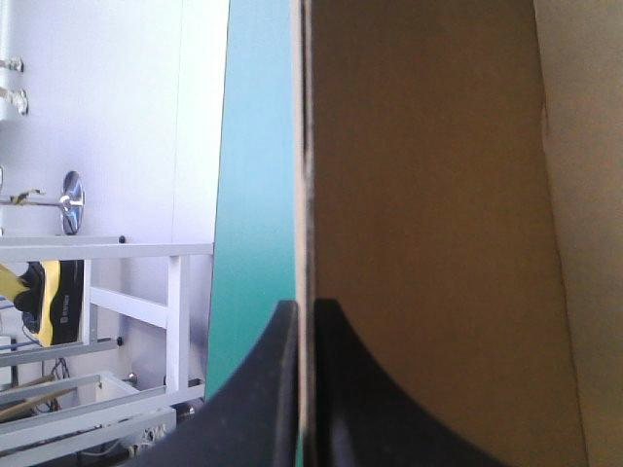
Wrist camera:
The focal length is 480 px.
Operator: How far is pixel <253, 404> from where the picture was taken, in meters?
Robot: 0.073
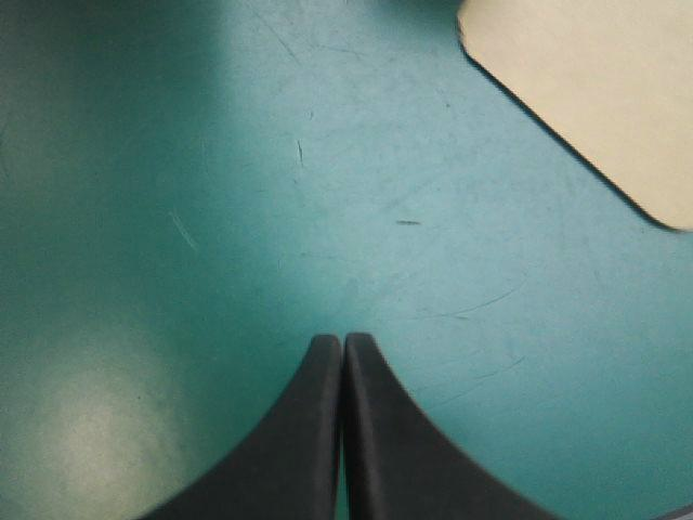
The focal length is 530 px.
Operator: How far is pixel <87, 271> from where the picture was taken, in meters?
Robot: 0.201
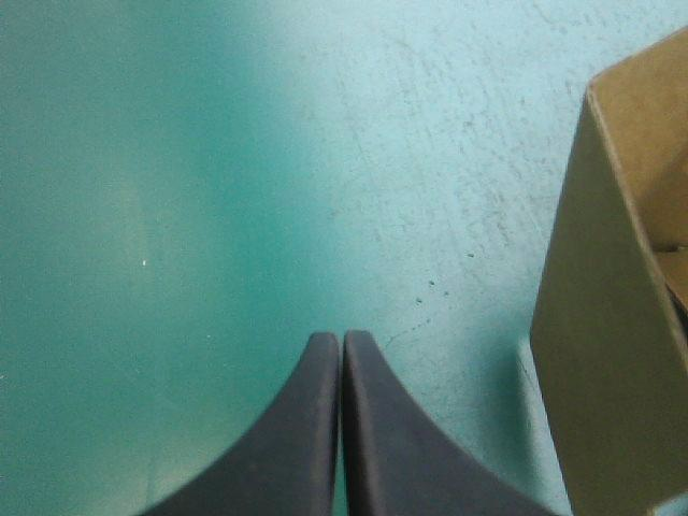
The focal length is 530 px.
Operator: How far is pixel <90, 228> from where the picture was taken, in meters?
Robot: 0.368
